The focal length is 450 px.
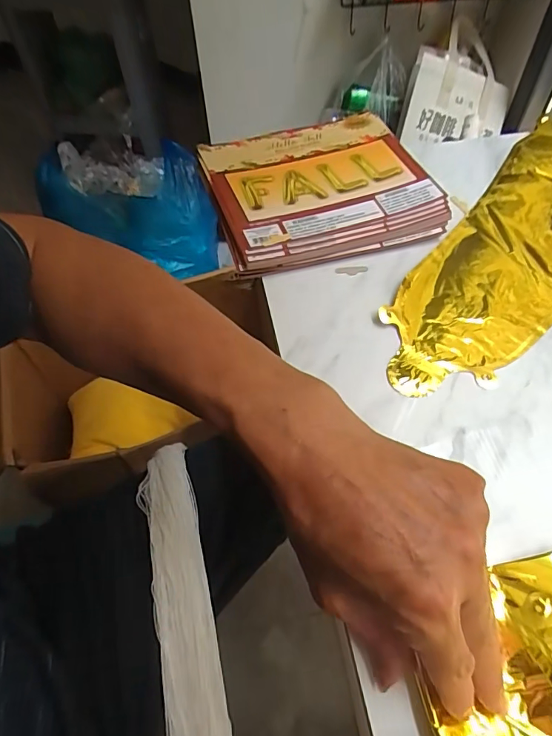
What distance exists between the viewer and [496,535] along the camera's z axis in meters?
0.264

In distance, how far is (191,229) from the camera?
99.4cm

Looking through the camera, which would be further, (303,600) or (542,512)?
(303,600)

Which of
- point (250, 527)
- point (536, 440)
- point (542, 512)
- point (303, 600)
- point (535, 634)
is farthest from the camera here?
point (303, 600)

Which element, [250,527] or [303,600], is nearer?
[250,527]

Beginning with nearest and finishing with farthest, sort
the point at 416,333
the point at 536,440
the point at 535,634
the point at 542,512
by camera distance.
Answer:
the point at 535,634 → the point at 542,512 → the point at 536,440 → the point at 416,333

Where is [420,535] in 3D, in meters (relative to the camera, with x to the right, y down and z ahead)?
(0.061, 0.071, 0.183)

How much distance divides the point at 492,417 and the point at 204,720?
13.95 inches

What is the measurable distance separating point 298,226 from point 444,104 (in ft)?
2.055

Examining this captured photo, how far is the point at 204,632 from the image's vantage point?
1.361 feet

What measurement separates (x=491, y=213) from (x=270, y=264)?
8.97 inches

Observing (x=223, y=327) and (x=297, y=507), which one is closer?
(x=297, y=507)

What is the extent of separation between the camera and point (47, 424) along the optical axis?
2.834ft

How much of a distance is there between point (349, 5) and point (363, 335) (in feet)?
2.541

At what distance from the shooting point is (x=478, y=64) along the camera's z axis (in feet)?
2.849

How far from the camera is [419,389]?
1.078 ft

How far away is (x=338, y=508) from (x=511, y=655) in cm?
14.0

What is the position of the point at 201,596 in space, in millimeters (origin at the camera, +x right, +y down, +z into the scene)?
(-71, 223, 428)

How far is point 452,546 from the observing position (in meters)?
0.180

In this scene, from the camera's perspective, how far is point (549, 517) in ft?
0.891

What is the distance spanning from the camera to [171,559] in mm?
431

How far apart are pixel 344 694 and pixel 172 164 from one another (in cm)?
103.6

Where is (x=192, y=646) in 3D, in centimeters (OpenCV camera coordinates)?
(-7.7, 26.0, 40.6)
